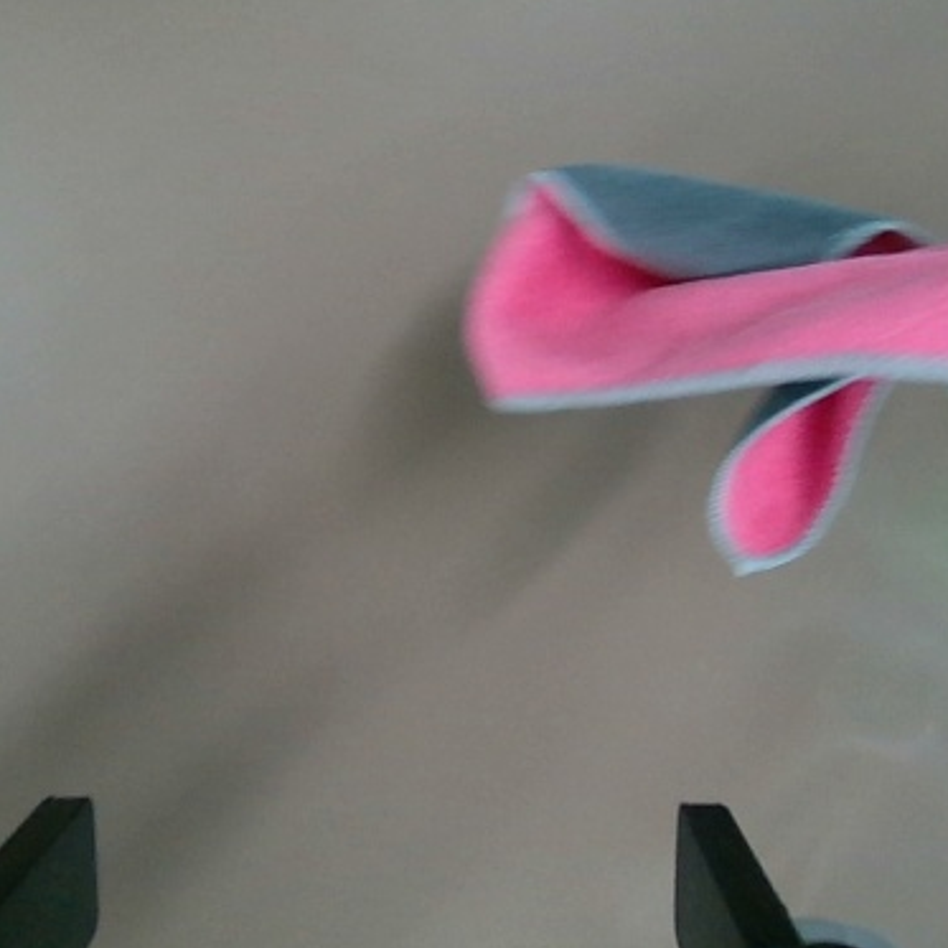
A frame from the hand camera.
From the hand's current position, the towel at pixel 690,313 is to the right.
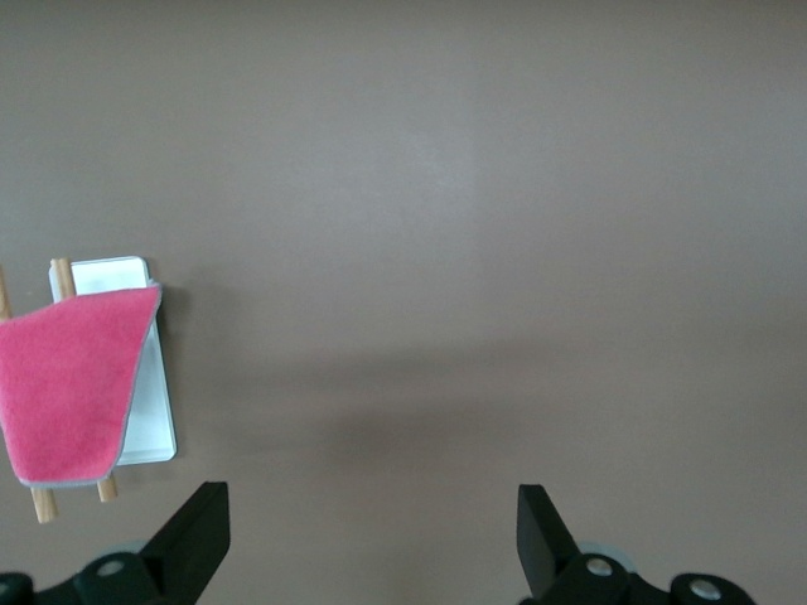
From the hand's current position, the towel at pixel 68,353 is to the left.
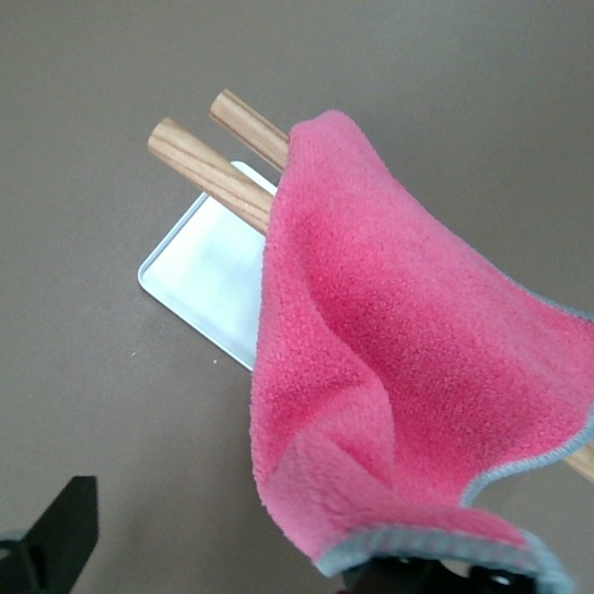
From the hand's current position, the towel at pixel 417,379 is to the right.
